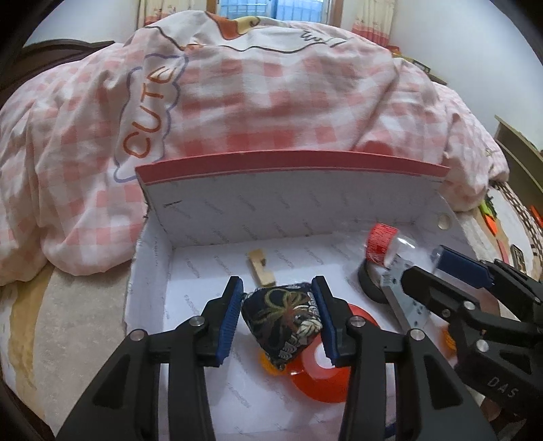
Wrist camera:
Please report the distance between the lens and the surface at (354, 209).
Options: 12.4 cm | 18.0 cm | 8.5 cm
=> 18.0 cm
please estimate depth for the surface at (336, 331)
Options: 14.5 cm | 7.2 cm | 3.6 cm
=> 7.2 cm
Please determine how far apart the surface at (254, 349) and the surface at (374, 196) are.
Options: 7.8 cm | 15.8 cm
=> 15.8 cm
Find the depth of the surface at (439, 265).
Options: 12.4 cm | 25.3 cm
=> 12.4 cm
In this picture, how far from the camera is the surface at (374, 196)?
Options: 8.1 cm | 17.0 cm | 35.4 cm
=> 17.0 cm
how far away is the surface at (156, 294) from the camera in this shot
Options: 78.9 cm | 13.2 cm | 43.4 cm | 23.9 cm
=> 13.2 cm
